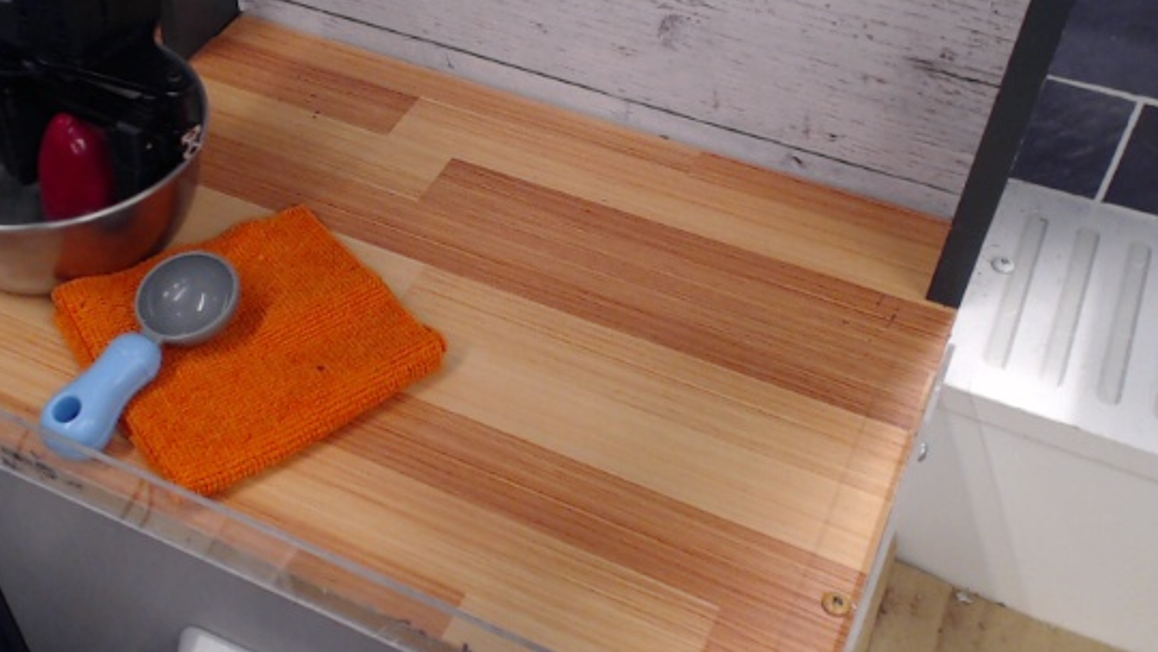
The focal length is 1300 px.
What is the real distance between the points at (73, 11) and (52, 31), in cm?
1.3
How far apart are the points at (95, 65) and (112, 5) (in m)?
0.022
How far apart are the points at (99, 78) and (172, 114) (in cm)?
2.8
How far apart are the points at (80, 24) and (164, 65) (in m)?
0.031
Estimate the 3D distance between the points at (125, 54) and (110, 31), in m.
0.010
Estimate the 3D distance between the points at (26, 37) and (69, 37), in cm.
2.1
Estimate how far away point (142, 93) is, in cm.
45.5
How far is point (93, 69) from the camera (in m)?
0.458
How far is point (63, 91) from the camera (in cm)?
47.9
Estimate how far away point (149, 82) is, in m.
0.455
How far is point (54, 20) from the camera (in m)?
0.448
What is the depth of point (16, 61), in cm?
49.0
